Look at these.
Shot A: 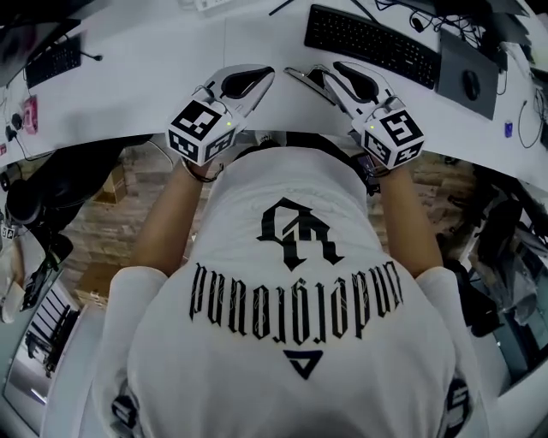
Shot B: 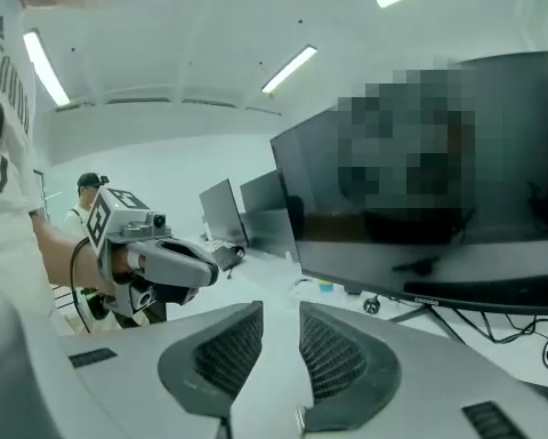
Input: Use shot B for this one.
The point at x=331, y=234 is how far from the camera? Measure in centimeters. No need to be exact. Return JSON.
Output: {"answer_cm": 36}
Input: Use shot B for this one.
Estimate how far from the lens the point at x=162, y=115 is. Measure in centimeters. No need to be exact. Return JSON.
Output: {"answer_cm": 279}
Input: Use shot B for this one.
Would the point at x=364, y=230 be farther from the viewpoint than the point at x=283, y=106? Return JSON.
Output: {"answer": false}
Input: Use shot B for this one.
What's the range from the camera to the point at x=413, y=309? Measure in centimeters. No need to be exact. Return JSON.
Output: {"answer_cm": 33}
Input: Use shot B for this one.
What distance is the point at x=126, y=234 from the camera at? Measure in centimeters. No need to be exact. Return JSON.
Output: {"answer_cm": 17}
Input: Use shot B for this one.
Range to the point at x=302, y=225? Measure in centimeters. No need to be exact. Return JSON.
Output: {"answer_cm": 42}
